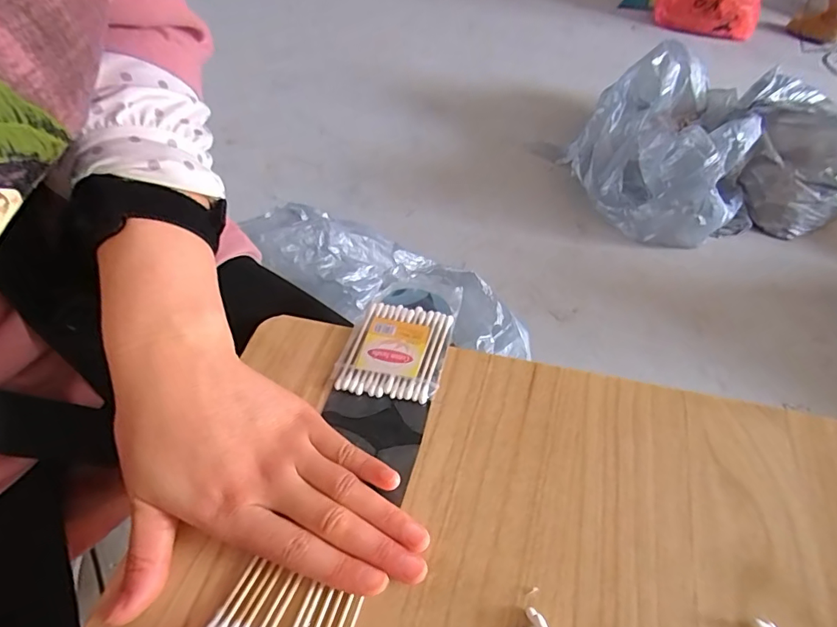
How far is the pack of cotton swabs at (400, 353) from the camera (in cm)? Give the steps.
Opposite edges: (339, 358), (439, 381)
Physical size ≈ 6.7 cm
Size in pixels = √((439 - 339)² + (381 - 358)²) = 103 px
Focal length ≈ 460 px
Distance = focal length · physical size / size in pixels = 460 · 6.7 / 103 = 29.9 cm
